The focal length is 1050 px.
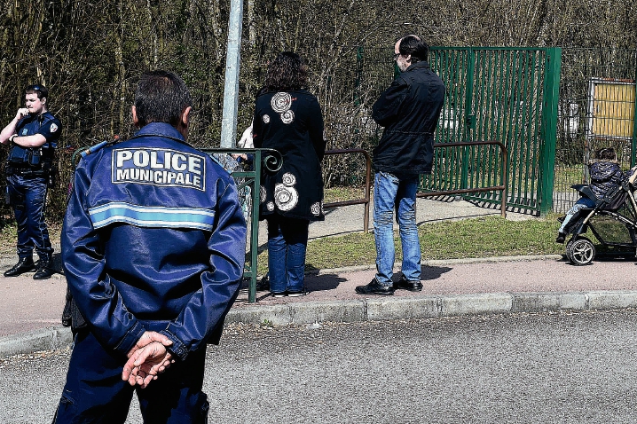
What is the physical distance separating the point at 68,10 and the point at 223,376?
24.4 ft

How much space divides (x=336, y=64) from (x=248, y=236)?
23.8 feet

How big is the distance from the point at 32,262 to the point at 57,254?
3.39ft

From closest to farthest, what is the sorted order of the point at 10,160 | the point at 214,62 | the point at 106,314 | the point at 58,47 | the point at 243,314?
1. the point at 106,314
2. the point at 243,314
3. the point at 10,160
4. the point at 58,47
5. the point at 214,62

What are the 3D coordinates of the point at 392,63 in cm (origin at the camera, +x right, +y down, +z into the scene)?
(113, -226, 1592)

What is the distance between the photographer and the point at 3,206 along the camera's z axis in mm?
12652

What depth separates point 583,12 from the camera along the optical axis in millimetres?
22058

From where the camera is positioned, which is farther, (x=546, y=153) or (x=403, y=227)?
(x=546, y=153)

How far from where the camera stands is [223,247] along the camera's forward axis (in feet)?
11.5

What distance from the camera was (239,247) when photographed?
3.53 meters

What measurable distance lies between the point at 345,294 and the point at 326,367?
174 cm

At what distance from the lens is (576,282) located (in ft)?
30.7

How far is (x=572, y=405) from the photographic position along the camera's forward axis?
6.11m

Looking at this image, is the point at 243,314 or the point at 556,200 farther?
the point at 556,200

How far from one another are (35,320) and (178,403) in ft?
14.9

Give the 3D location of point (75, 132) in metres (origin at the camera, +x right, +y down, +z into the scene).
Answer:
(-2.97, -0.97, 12.95)

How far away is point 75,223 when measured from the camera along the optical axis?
347cm

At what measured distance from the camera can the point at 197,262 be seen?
11.6 ft

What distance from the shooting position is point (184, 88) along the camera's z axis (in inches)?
146

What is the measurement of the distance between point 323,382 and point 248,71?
9408 mm

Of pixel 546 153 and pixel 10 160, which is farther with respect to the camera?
pixel 546 153

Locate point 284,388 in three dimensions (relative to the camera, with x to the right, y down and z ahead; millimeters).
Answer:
(-206, 1068, 6410)

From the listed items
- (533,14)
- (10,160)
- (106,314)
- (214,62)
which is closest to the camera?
(106,314)
